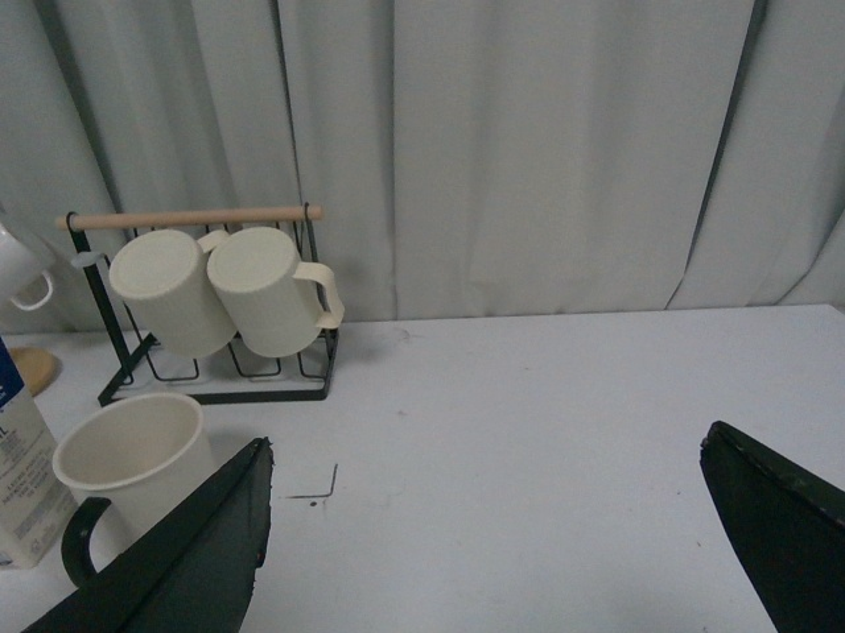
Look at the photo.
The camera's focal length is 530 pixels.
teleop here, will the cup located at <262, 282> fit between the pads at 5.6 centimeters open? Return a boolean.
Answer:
false
